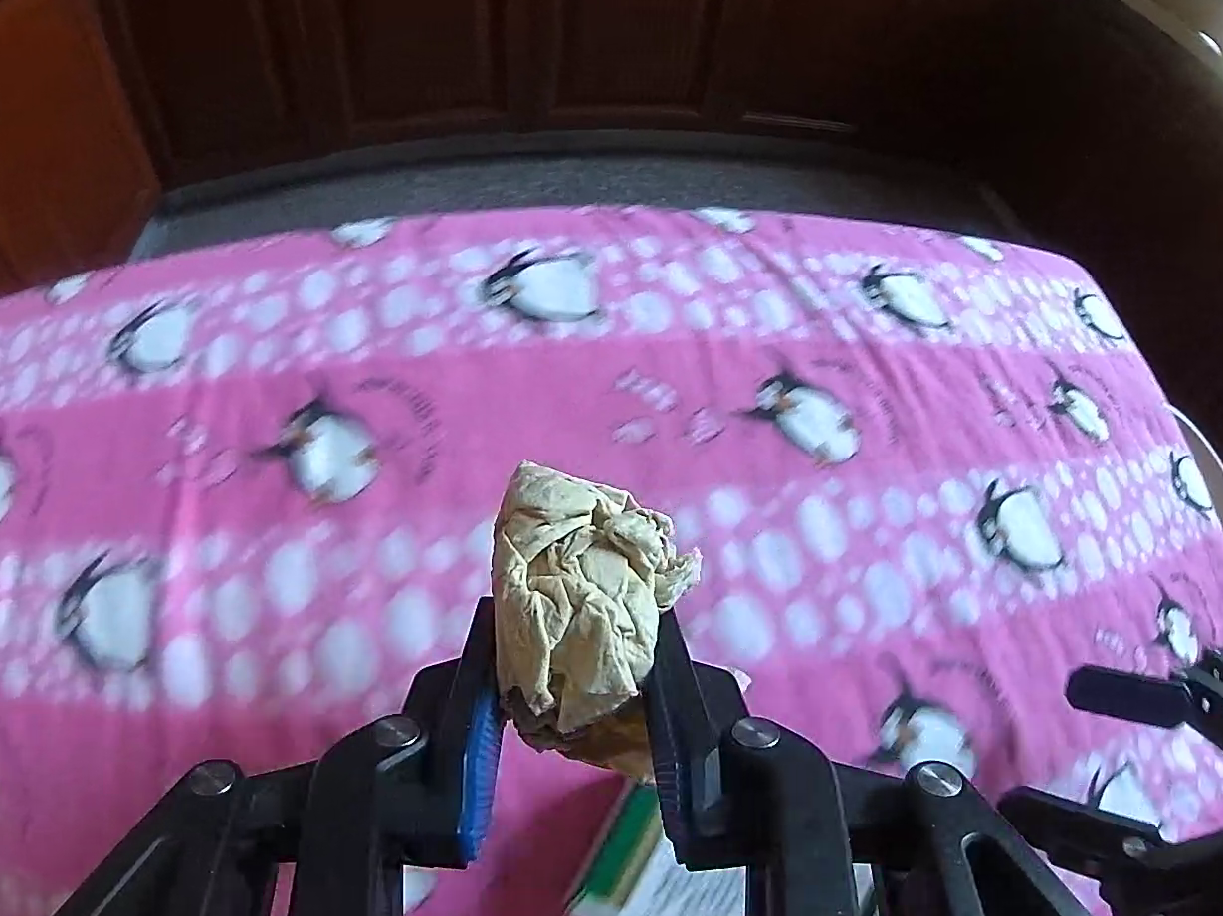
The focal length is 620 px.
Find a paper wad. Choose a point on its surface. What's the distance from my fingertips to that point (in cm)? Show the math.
Where the fingertips would meet: at (571, 634), depth ≈ 13.1 cm
Paper wad: at (582, 590), depth ≈ 10.0 cm
Ahead = object depth − fingertip depth = 10.0 − 13.1 = -3.1 cm
Right of the fingertips ≈ 0.2 cm
Down from the fingertips ≈ -1.6 cm
Straight-line distance = √(ahead² + right² + down²) = √((-3.1)² + 0.2² + (-1.6)²) = 3.5 cm
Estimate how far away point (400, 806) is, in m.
0.066
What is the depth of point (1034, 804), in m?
0.117
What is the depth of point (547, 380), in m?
0.240
